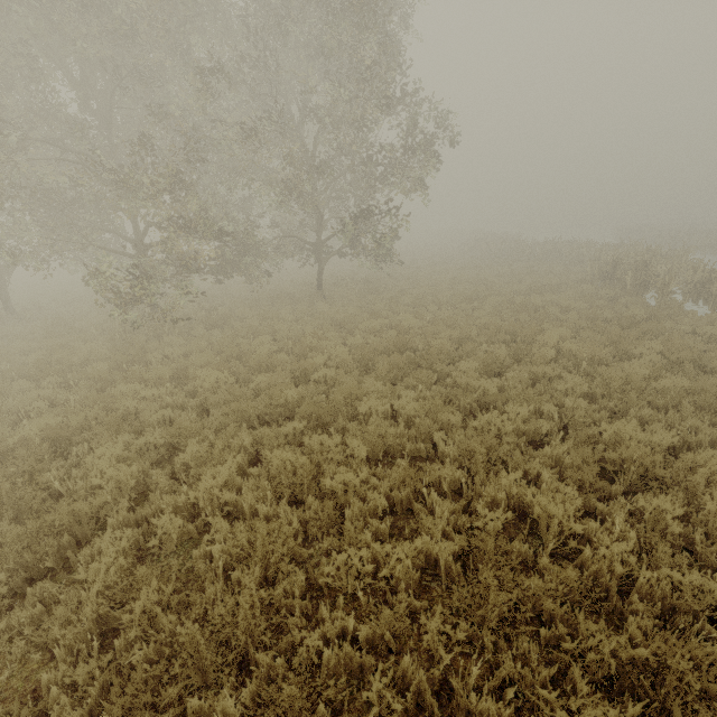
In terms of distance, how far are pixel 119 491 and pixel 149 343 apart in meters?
7.19

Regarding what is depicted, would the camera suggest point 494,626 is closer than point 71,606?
Yes

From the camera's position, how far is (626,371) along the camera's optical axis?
26.4 feet

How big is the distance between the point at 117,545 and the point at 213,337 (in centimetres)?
823

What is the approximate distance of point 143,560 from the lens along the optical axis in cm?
444

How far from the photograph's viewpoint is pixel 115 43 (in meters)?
10.1

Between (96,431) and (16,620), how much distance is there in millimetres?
3506

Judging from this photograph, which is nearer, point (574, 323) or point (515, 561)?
point (515, 561)

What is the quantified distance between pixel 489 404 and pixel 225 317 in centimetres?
1042

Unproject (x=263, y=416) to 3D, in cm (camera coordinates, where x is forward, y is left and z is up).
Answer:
(729, 192, -117)

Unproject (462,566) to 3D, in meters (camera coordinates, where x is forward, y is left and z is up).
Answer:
(4.18, -1.21, -2.43)

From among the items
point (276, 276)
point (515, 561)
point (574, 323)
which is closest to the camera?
point (515, 561)

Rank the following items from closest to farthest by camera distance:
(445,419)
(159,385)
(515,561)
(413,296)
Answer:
(515,561) → (445,419) → (159,385) → (413,296)

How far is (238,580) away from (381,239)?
522 inches

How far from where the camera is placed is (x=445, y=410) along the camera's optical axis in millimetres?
6719

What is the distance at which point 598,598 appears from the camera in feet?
12.4

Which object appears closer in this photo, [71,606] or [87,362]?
[71,606]

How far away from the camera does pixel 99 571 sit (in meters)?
3.97

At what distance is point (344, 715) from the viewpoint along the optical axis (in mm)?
2857

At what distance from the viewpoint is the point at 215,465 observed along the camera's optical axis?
555 centimetres

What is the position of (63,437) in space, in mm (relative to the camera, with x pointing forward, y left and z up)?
(6484, 5339, -1429)

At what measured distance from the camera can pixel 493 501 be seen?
482cm

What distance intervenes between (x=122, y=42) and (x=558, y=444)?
15.8 meters
